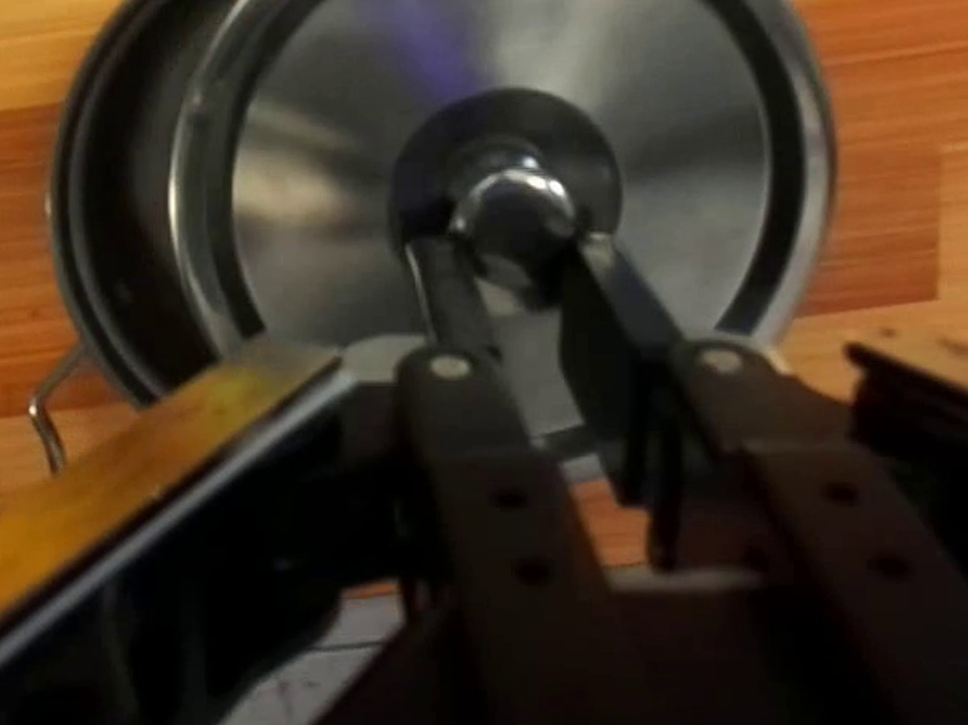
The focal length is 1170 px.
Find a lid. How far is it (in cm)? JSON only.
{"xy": [521, 18], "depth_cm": 17.1}
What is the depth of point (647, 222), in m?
0.180
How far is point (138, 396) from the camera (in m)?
0.191
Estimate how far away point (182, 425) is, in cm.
11.4
